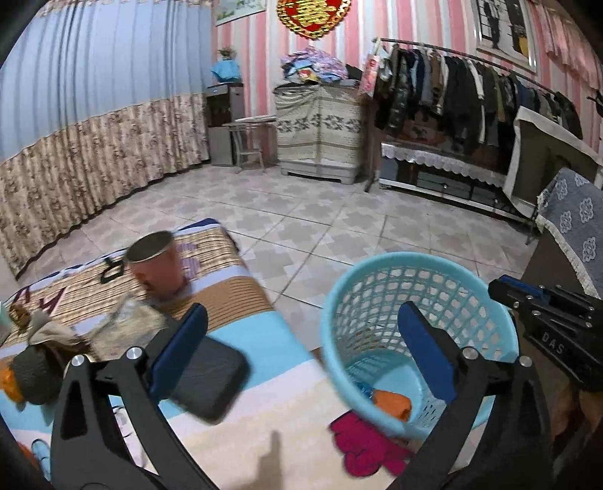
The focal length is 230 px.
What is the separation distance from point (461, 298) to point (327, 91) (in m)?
1.839

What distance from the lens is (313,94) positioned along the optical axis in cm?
165.4

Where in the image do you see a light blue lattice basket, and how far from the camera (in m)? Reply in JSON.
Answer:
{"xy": [339, 302], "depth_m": 0.249}

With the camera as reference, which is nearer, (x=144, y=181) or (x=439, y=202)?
(x=439, y=202)

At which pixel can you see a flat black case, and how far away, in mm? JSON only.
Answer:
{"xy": [211, 381], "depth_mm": 165}

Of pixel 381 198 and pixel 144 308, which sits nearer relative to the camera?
pixel 144 308

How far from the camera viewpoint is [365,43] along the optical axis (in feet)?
5.193

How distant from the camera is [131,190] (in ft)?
6.448

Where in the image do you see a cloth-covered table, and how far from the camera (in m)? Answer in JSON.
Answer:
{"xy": [264, 351], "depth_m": 0.213}

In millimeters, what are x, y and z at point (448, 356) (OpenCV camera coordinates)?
(50, 40, 60)

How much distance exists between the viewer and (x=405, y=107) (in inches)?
53.68

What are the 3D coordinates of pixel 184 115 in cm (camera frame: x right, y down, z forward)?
(-137.5, -145.8, 221.0)

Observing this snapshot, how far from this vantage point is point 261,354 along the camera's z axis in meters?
0.209

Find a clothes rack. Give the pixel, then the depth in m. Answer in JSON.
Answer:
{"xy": [471, 98], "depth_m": 1.097}

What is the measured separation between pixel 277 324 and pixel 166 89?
2.809m

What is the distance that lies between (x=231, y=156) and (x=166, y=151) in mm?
801

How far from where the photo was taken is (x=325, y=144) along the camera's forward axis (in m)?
1.856

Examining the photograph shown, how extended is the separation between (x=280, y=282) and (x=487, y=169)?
1827 mm

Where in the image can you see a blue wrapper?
(364, 388)

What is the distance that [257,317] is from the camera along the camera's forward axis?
0.248 metres

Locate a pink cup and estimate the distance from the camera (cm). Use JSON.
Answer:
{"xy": [158, 264], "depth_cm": 23.5}

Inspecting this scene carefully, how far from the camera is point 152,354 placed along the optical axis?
6.4cm
